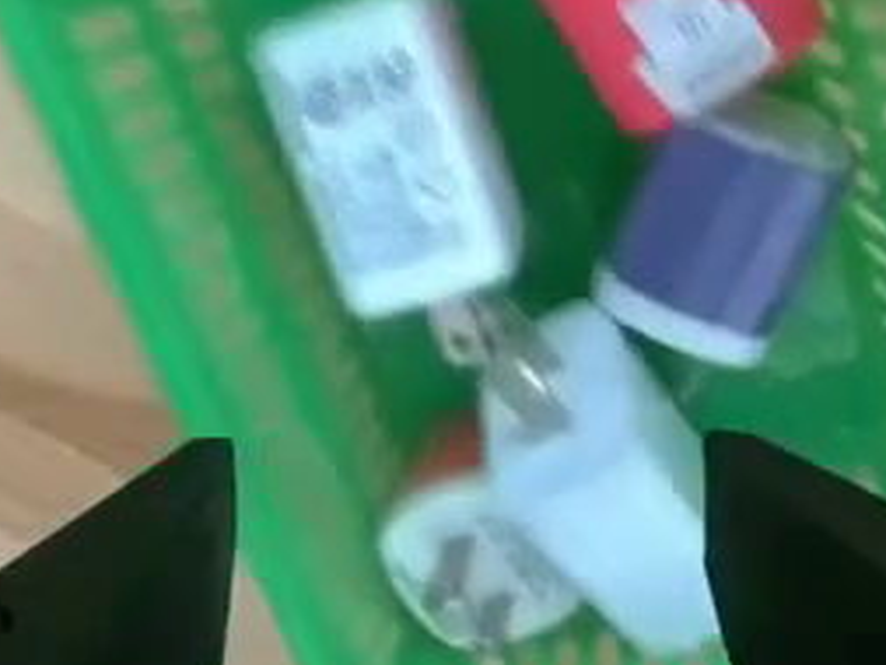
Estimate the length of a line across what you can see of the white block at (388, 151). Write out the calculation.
True size ≈ 3.0 cm
Opposite edges: (298, 183), (490, 116)
Apparent size = √((490 − 298)² + (183 − 116)²) = 203 px
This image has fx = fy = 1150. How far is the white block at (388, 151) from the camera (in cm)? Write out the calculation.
Depth = focal length × true size ÷ apparent size = 1150 × 3.0 ÷ 203 = 17.0 cm
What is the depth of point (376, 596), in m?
0.199
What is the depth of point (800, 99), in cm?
17.9
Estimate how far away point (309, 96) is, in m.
0.164
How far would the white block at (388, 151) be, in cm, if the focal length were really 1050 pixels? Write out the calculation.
Depth = focal length × true size ÷ apparent size = 1050 × 3.0 ÷ 203 = 15.5 cm
